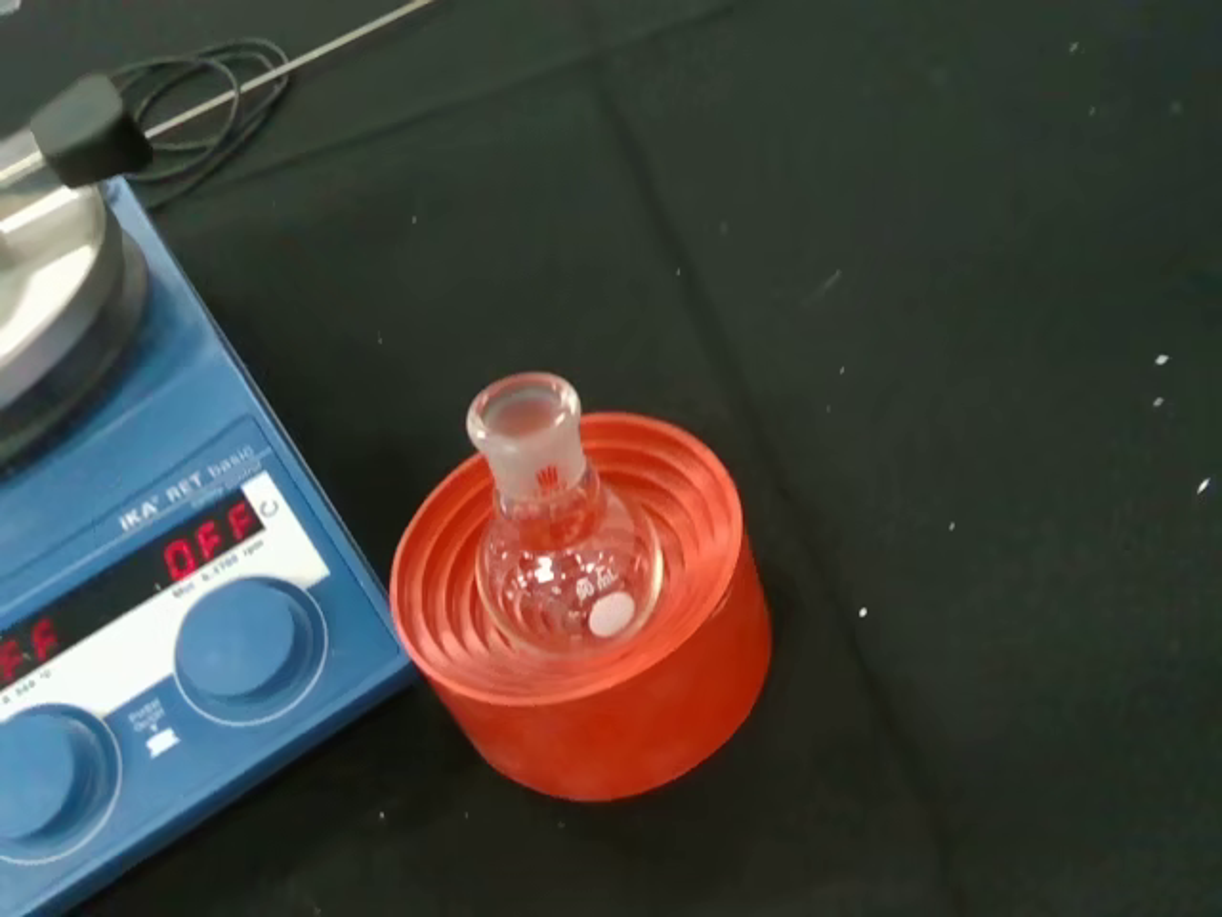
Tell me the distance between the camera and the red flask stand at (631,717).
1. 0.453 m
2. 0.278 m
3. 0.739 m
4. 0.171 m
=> 2.
